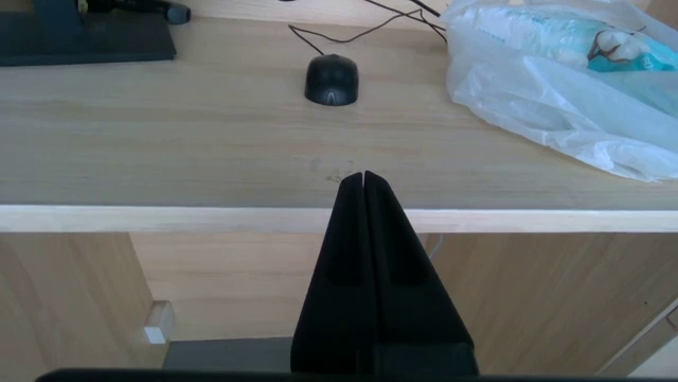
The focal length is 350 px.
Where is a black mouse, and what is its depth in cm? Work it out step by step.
Location: (333, 69)
Edges: (306, 80), (358, 80)
Span in pixels = 358 - 306 = 52 px
Actual span ≈ 5.1 cm
Distance from the camera = focal length × actual span / span in pixels = 350 × 5.1 / 52 = 34.3 cm
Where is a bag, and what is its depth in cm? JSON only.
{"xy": [601, 116], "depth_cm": 26.4}
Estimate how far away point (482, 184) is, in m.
0.25
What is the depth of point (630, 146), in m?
0.25
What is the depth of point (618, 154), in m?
0.26
